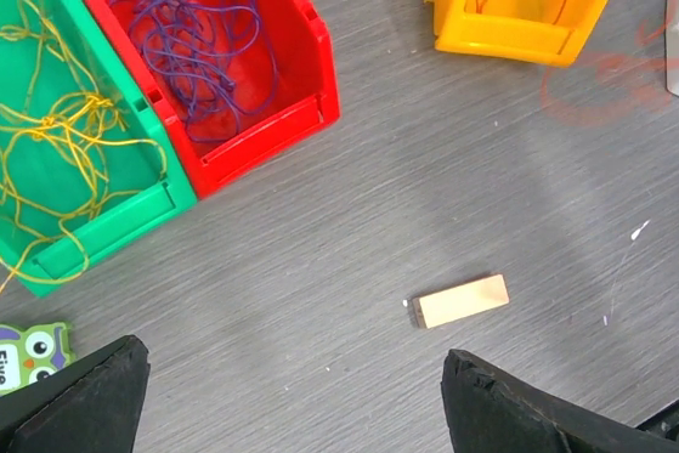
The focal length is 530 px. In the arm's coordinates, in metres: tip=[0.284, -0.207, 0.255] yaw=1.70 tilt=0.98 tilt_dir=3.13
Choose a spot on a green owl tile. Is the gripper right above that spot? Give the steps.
Green owl tile: at (9, 357)
Going straight down, the gripper lands at: (231, 349)
Offset right in the picture ≈ -0.144 m
Offset up in the picture ≈ -0.006 m
Picture right, in the arm's axes = (cos(yaw), sin(yaw)) = (cos(1.70), sin(1.70)) = (-0.129, 0.992)
Picture up, in the arm's axes = (-sin(yaw), cos(yaw)) = (-0.992, -0.129)
Move = offset right × picture right + offset up × picture up = -0.144 × (-0.129, 0.992) + (-0.006) × (-0.992, -0.129) = (0.025, -0.142) m
Goal = tip + move = (0.284, -0.207) + (0.025, -0.142) = (0.309, -0.349) m
Length of the move = √(0.025² + (-0.142)²) = 0.144 m
Lined up (within 0.02 m)? 0.144 ≥ 0.02, so no
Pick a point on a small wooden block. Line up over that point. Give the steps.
Small wooden block: at (459, 300)
Going straight down, the gripper lands at: (231, 349)
Offset right in the picture ≈ 0.176 m
Offset up in the picture ≈ 0.037 m
Picture right, in the arm's axes = (cos(yaw), sin(yaw)) = (cos(1.70), sin(1.70)) = (-0.129, 0.992)
Picture up, in the arm's axes = (-sin(yaw), cos(yaw)) = (-0.992, -0.129)
Move = offset right × picture right + offset up × picture up = 0.176 × (-0.129, 0.992) + 0.037 × (-0.992, -0.129) = (-0.059, 0.170) m
Goal = tip + move = (0.284, -0.207) + (-0.059, 0.170) = (0.225, -0.037) m
Length of the move = √((-0.059)² + 0.170²) = 0.180 m
Already lined up (within 0.02 m)? 0.180 ≥ 0.02, so no
